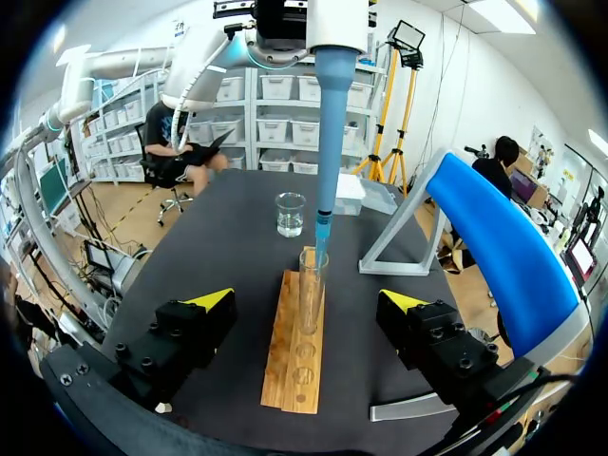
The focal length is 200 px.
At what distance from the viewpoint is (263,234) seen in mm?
458

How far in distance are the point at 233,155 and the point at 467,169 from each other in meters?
2.170

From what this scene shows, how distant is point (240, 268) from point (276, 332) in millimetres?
157

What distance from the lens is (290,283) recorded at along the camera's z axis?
34.0 centimetres

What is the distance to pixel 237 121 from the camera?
1.609 m

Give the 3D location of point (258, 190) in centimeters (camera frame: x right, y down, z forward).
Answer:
(-15.5, -9.9, 61.4)

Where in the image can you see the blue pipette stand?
[494, 247]

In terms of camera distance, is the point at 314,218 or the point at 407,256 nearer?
the point at 407,256

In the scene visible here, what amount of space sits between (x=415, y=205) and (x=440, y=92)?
250.5 centimetres

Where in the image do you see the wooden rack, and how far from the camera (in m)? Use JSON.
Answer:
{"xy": [296, 365], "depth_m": 0.171}

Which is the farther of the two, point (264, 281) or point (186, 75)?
point (264, 281)

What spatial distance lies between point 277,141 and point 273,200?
1390mm

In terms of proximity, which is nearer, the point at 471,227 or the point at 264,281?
the point at 471,227

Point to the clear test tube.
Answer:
(311, 286)

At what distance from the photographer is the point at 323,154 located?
0.095 meters

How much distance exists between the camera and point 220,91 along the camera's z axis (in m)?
1.448

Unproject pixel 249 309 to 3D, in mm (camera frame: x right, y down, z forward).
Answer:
(-99, 147, 304)

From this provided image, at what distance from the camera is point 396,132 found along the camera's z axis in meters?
2.008

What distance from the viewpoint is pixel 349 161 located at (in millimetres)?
2112

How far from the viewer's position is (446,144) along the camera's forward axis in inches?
80.62
